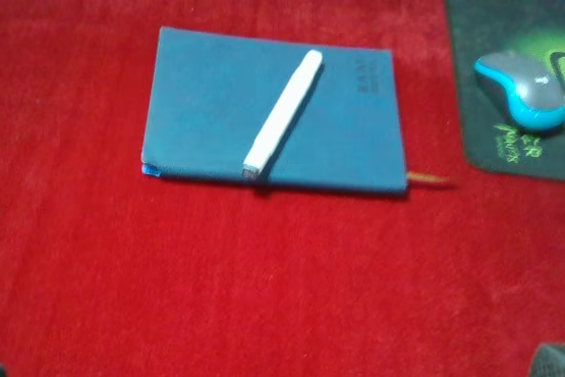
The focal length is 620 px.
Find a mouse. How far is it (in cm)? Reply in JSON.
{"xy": [523, 91], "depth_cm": 53.7}
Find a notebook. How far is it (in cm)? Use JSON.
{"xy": [220, 113], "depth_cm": 51.5}
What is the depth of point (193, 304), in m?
0.434
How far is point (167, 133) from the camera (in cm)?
49.8
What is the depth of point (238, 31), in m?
0.600
